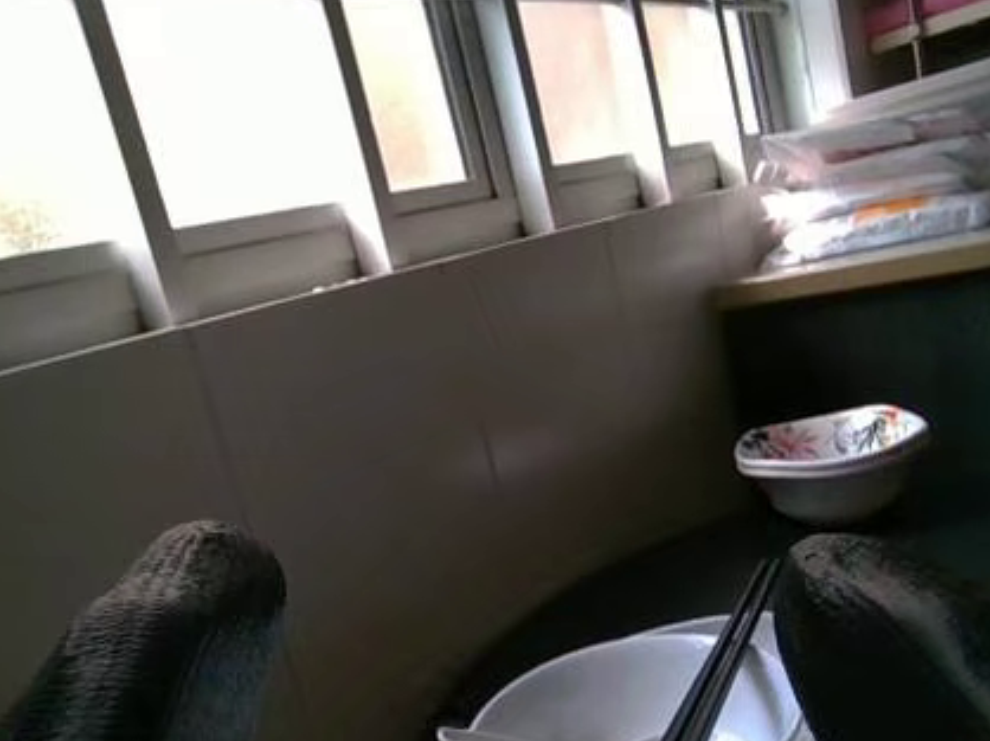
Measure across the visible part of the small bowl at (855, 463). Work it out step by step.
Physical size ≈ 10.4 cm
Opposite edges: (759, 484), (917, 451)
Apparent size = √((917 − 759)² + (484 − 451)²) = 161 px
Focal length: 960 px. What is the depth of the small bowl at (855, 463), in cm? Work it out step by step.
Depth = focal length × physical size ÷ apparent size = 960 × 10.4 ÷ 161 = 62.0 cm
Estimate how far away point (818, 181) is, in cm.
85.8
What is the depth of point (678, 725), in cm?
32.7
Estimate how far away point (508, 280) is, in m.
0.640
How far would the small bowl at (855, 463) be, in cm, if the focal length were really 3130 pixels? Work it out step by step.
Depth = focal length × physical size ÷ apparent size = 3130 × 10.4 ÷ 161 = 202.2 cm
